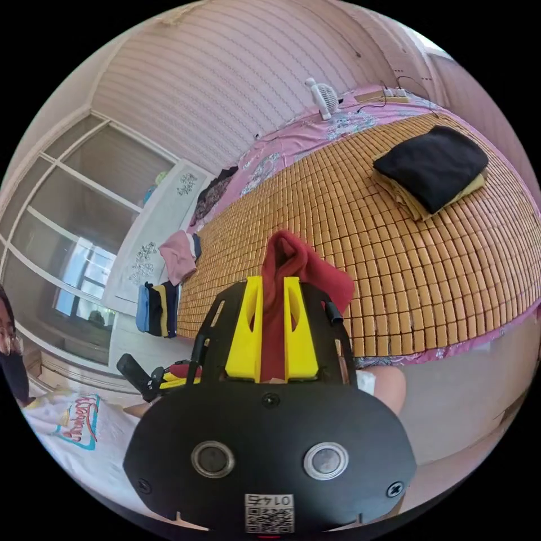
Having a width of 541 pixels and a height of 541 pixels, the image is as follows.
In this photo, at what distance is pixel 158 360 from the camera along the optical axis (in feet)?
3.969

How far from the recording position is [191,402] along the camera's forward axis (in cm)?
4.1

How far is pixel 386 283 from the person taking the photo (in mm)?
286

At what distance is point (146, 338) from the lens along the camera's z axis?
1.172 metres

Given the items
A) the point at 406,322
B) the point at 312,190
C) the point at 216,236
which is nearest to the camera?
the point at 406,322

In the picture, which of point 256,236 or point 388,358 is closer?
point 388,358

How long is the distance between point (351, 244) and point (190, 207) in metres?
1.805

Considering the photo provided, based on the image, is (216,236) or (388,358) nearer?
(388,358)

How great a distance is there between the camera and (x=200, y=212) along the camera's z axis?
4.562 ft

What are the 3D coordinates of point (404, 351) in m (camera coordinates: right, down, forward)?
(0.254, 0.143, 0.218)

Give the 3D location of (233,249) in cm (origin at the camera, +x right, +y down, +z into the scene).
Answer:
(-18.3, -13.0, 74.3)

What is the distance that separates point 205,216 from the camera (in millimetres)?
1308

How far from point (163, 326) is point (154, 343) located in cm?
69.0

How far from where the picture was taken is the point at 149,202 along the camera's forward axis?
1.236 m

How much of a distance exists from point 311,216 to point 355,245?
0.199 metres

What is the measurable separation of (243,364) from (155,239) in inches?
65.89

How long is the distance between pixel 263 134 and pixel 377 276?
76.57 inches

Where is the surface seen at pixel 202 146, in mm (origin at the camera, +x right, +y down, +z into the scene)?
(-875, -1641, 1500)

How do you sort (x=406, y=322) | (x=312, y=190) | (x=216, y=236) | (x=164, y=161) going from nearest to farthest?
1. (x=406, y=322)
2. (x=312, y=190)
3. (x=216, y=236)
4. (x=164, y=161)

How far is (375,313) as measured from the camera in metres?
0.283

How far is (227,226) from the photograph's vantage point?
0.891 meters

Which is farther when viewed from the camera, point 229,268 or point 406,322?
point 229,268

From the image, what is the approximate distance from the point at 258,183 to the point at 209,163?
1.506 m
